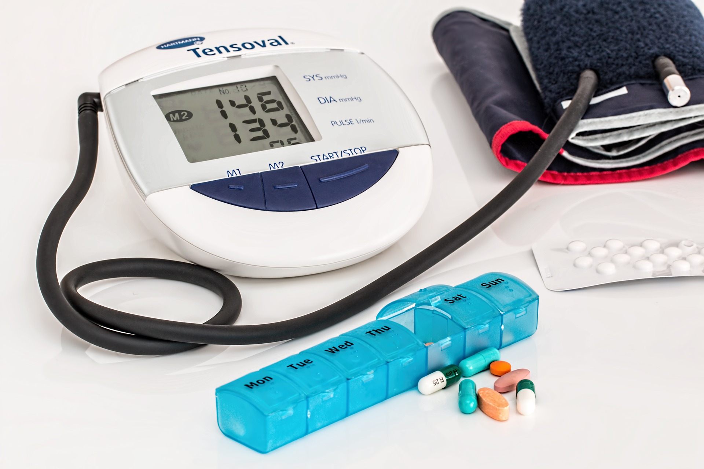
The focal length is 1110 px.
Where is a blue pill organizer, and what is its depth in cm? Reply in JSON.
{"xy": [376, 359], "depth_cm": 36.8}
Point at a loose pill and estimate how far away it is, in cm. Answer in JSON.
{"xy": [439, 380], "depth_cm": 37.5}
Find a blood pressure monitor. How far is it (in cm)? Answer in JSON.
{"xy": [266, 150], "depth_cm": 46.1}
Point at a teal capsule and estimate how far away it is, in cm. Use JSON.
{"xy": [479, 361], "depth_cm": 38.4}
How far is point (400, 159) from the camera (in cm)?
47.1
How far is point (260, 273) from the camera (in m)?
0.437
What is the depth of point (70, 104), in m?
0.608
